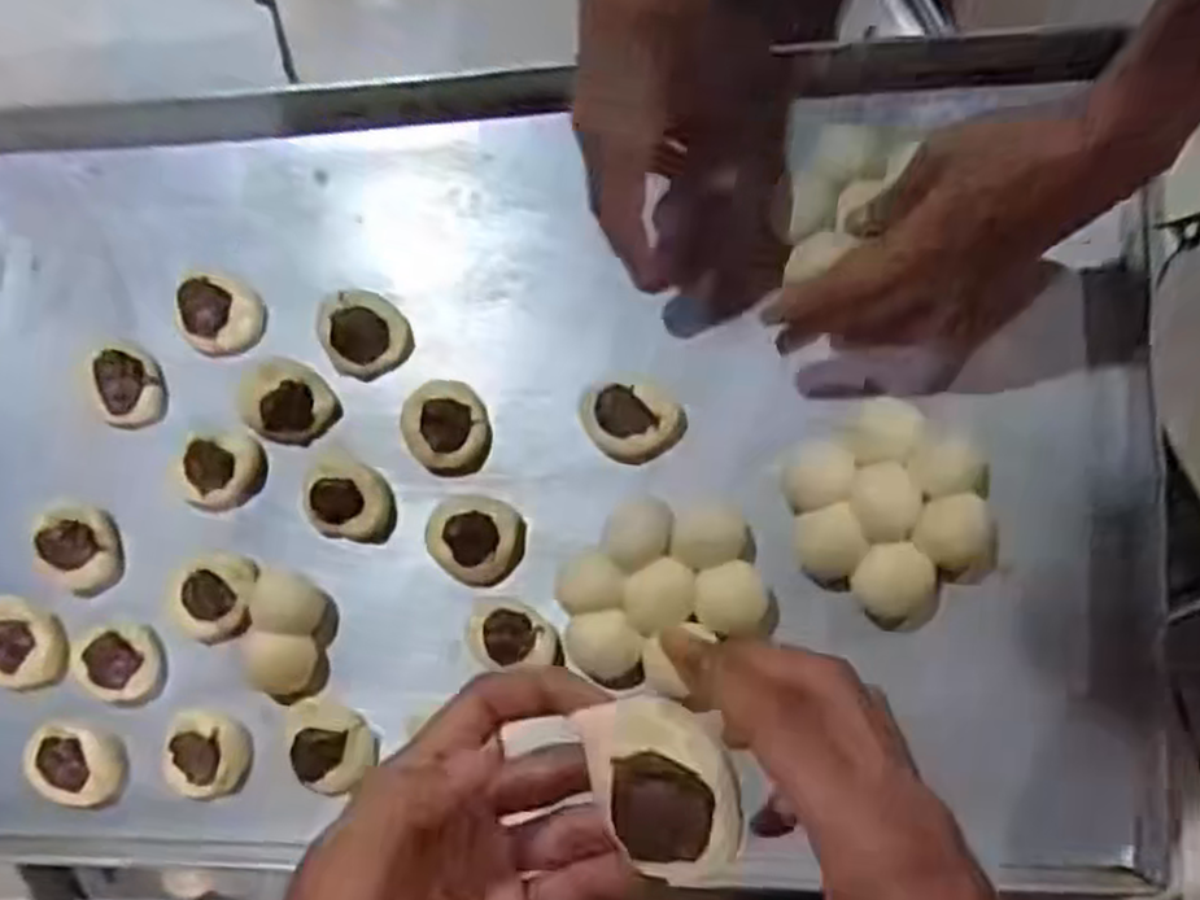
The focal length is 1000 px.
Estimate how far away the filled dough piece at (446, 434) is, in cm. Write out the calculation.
Opposite edges: (446, 381), (446, 477)
Actual size ~ 5.5 cm
Size in pixels = 477 - 381 = 96 px
Distance from the camera = focal length * actual size / size in pixels = 1000 * 5.5 / 96 = 57.3 cm
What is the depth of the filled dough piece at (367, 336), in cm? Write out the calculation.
Opposite edges: (321, 336), (413, 336)
Actual size ~ 5.4 cm
Size in pixels = 413 - 321 = 92 px
Distance from the camera = focal length * actual size / size in pixels = 1000 * 5.4 / 92 = 58.7 cm
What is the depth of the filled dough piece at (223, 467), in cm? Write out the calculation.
Opposite edges: (179, 471), (268, 471)
Actual size ~ 5.2 cm
Size in pixels = 268 - 179 = 89 px
Distance from the camera = focal length * actual size / size in pixels = 1000 * 5.2 / 89 = 58.4 cm
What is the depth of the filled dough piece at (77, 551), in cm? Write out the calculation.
Opposite edges: (33, 550), (124, 551)
Actual size ~ 5.4 cm
Size in pixels = sqrt((124 - 33)**2 + (551 - 550)**2) = 91 px
Distance from the camera = focal length * actual size / size in pixels = 1000 * 5.4 / 91 = 59.3 cm
